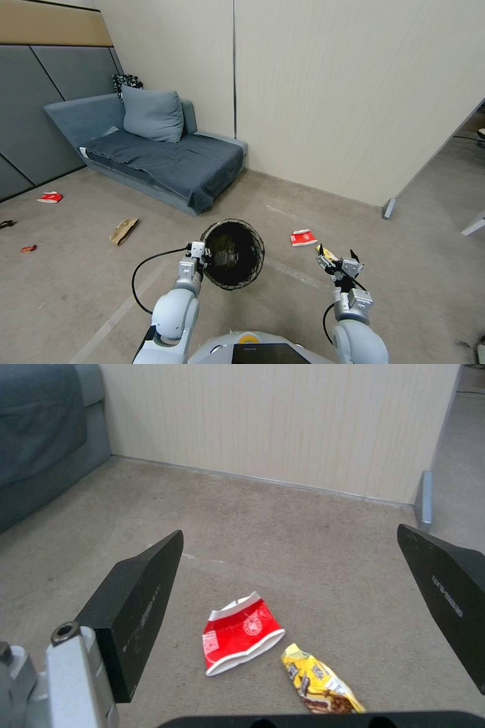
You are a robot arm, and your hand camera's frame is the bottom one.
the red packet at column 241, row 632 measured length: 156 millimeters
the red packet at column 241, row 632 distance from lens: 571 millimeters
